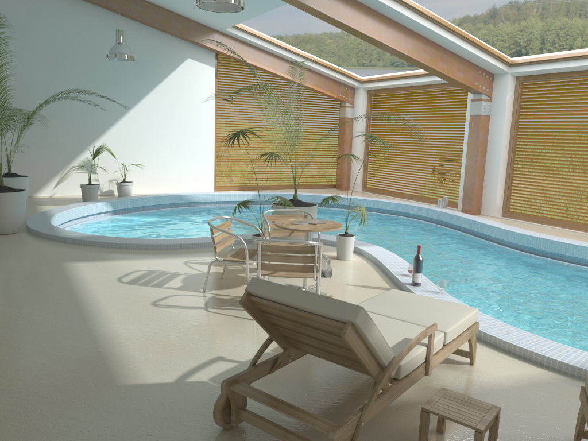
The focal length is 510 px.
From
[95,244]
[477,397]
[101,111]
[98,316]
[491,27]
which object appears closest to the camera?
[477,397]

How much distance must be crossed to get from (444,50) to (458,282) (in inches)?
212

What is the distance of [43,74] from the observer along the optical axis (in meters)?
11.4

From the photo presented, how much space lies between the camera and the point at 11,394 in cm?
311

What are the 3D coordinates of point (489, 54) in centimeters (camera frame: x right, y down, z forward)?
(391, -333, 1019)

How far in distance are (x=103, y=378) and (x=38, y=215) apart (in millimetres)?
6531

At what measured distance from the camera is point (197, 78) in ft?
43.0

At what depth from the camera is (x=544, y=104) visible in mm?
10513

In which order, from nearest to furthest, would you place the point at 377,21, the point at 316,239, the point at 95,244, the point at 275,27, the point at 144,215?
the point at 95,244 → the point at 316,239 → the point at 377,21 → the point at 144,215 → the point at 275,27

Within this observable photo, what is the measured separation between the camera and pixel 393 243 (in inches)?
364

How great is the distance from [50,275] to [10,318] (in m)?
1.34

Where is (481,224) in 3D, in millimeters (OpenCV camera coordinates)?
(3647, 73, 9905)

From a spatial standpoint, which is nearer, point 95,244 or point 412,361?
point 412,361

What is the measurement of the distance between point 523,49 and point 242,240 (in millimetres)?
15871

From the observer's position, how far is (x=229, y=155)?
70.5 feet

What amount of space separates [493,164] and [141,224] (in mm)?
7572

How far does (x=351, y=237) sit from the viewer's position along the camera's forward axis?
22.1ft

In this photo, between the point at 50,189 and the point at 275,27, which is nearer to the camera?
the point at 50,189

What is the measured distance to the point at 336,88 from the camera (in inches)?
585

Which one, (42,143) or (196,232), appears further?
(42,143)

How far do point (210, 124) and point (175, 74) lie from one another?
4.94 ft

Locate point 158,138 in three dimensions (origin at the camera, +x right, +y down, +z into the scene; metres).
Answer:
(-3.42, -2.08, 12.86)

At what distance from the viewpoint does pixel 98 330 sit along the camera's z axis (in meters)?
4.14
